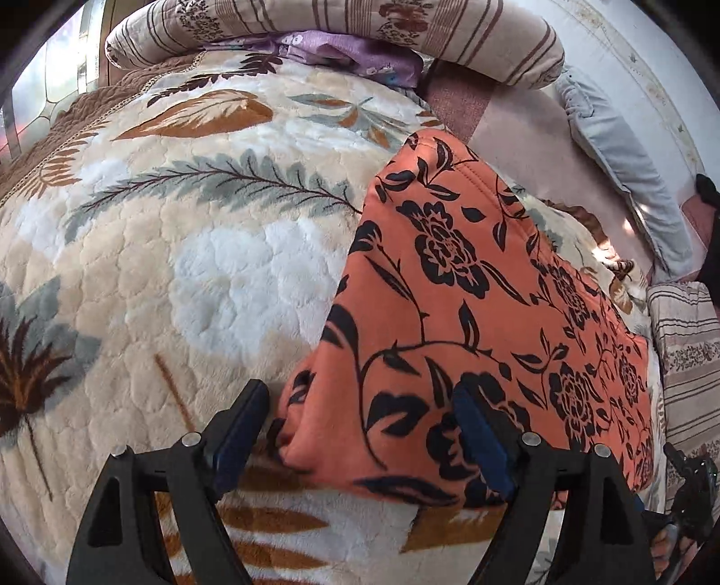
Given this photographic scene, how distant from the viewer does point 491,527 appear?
105 mm

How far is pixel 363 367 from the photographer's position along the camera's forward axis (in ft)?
0.36

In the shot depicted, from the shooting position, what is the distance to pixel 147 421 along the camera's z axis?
0.08m

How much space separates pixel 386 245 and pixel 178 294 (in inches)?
4.49

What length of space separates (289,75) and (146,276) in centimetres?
35.2

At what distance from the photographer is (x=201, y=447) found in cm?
6.6

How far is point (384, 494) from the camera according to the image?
91 millimetres

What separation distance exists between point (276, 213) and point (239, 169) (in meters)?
0.05

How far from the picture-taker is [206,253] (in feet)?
0.44

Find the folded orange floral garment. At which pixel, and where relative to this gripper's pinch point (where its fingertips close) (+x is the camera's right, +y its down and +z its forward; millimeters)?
[473,293], offset (72, -45, 33)

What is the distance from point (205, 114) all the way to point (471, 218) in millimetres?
270

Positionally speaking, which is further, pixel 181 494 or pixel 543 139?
pixel 543 139

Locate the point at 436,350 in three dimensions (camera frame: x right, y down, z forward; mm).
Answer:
(37, 20, 129)

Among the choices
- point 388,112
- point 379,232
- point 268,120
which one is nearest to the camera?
point 379,232

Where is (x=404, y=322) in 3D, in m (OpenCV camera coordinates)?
(0.021, 0.006, 0.129)

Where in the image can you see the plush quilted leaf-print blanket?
(180, 270)

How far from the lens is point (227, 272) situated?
5.30 inches

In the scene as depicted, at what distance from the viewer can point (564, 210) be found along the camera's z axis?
1.300 ft

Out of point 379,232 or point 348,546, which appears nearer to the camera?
point 348,546
